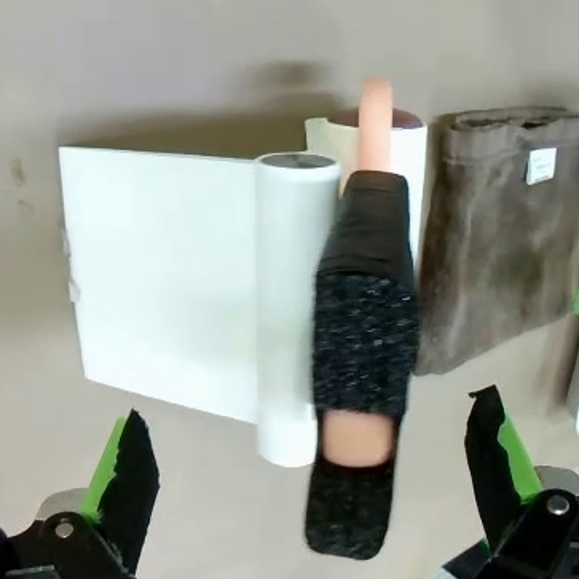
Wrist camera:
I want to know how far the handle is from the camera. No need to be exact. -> about 11 centimeters
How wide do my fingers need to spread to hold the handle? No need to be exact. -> about 2 centimeters
